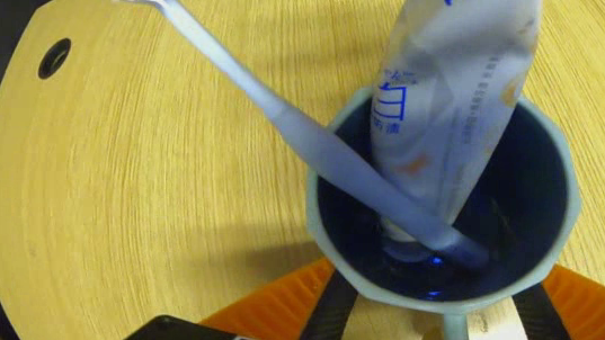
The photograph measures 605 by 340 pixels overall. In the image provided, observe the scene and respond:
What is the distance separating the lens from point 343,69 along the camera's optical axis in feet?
0.80

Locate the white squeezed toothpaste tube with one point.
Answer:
(460, 54)

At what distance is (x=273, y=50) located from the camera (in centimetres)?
26.5

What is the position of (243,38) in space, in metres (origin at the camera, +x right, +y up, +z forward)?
(-0.054, 0.117, 0.277)

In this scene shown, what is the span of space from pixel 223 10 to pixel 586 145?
320 millimetres

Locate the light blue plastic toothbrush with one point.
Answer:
(234,71)

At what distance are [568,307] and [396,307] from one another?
0.12 meters

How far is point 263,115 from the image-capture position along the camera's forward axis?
25.0 cm

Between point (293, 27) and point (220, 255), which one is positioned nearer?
point (220, 255)

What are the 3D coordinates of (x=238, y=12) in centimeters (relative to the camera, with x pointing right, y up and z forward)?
(-6.6, 15.0, 28.9)

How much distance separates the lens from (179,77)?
28.1 centimetres

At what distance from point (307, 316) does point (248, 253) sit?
0.389ft

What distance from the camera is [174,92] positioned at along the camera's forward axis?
278 millimetres

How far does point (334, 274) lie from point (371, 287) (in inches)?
1.69

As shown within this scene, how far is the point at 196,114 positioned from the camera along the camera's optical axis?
0.870 feet

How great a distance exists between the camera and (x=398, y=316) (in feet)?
0.62

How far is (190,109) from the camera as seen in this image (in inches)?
10.55

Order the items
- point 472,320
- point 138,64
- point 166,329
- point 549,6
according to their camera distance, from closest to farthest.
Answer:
point 166,329, point 472,320, point 549,6, point 138,64

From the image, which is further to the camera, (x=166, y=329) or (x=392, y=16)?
(x=392, y=16)

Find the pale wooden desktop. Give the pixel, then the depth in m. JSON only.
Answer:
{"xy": [154, 177], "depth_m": 0.260}
